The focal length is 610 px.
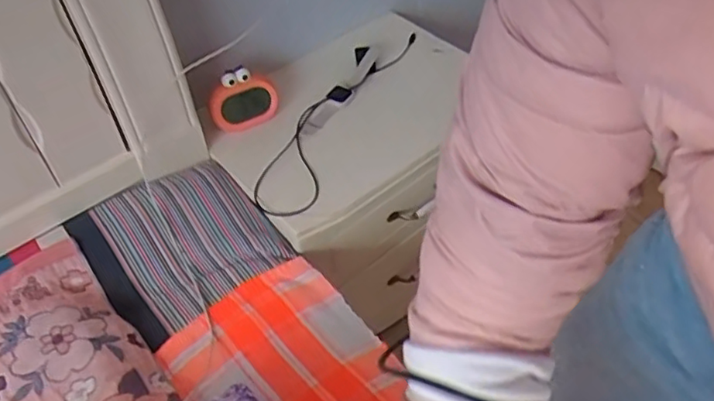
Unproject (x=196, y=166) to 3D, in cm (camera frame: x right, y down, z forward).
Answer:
(-24.7, -5.2, 94.2)

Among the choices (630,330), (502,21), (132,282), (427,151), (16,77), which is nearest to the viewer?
(502,21)

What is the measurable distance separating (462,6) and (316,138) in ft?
2.060

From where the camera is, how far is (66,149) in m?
0.789

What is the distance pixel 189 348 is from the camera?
79.4 centimetres

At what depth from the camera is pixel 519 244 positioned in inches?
12.06

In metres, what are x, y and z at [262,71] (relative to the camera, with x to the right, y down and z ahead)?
(-0.158, -0.216, 1.028)

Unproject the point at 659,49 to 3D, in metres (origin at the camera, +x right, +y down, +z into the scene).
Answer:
(0.102, -0.051, 0.206)

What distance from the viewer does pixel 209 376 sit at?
0.758 meters

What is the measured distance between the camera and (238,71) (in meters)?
0.967

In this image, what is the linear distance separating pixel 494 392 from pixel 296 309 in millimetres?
516

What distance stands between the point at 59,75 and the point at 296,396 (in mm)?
483

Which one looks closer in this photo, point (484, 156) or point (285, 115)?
point (484, 156)

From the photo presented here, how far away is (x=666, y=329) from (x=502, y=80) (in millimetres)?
339

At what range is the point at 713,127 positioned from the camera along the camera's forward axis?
0.219 meters

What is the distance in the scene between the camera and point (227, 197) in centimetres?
91.8

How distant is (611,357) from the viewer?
0.558m

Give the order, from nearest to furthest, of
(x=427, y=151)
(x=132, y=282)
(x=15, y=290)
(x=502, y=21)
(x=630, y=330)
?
(x=502, y=21), (x=630, y=330), (x=15, y=290), (x=132, y=282), (x=427, y=151)

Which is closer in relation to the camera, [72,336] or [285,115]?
[72,336]

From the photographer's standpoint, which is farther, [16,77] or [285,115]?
[285,115]

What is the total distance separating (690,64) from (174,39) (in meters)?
1.235

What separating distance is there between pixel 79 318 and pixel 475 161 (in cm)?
63.0

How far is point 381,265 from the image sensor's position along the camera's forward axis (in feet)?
3.723
